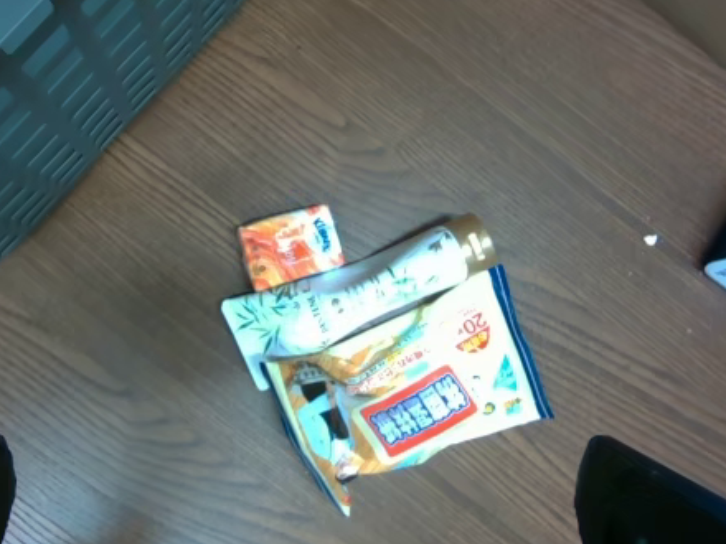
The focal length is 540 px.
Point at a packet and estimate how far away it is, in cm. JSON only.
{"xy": [426, 383], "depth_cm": 42.1}
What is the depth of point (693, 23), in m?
0.470
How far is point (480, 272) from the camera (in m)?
0.429
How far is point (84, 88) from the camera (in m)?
0.293
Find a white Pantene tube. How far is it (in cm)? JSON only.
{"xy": [287, 318], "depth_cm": 41.1}
